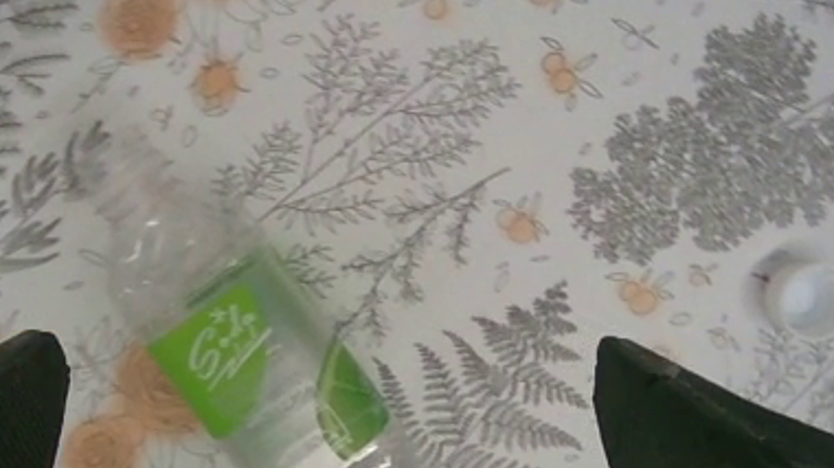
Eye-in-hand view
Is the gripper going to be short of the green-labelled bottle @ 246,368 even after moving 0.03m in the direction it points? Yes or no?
Yes.
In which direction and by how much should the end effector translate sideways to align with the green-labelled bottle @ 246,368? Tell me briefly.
Probably 0.026m left.
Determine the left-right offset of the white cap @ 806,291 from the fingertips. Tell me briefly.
Estimate: 0.197m right.
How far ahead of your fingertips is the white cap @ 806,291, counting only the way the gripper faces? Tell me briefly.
Looks like 0.132m.
